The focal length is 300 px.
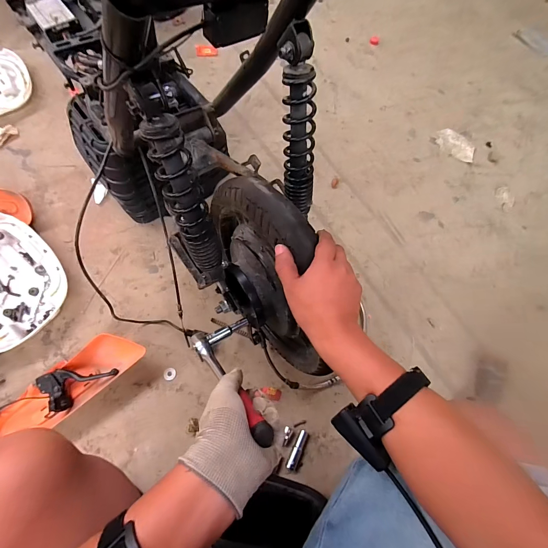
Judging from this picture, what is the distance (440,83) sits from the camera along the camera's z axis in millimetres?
1090

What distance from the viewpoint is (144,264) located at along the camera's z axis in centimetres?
79.5

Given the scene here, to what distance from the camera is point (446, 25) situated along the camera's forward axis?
127.4 cm

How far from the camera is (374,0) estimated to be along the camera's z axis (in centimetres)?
131.0

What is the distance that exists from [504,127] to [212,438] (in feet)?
4.455

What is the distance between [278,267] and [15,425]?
0.702m

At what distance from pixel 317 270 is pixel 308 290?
0.027 meters

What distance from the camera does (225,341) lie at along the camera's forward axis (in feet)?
2.410

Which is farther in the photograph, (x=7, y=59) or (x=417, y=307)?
(x=7, y=59)

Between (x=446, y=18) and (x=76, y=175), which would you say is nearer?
(x=76, y=175)

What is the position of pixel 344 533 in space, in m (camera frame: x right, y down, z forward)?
(0.083, 0.306, 0.351)

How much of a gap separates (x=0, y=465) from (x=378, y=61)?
1458 mm

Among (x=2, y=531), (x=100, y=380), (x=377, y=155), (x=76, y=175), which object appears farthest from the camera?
(x=377, y=155)

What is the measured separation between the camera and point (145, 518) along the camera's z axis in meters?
0.237

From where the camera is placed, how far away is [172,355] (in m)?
0.719

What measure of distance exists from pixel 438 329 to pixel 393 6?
1.426 meters

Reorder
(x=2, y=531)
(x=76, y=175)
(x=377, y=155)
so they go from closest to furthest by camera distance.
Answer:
(x=2, y=531)
(x=76, y=175)
(x=377, y=155)

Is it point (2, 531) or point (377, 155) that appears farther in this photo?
point (377, 155)

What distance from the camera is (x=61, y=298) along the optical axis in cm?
73.3

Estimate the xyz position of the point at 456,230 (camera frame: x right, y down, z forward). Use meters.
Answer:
(0.549, -0.130, 0.896)

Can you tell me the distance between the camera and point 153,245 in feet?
2.681

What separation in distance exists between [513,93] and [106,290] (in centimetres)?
150.9

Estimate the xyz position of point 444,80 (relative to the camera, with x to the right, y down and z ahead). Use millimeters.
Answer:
(626, -710, 1097)
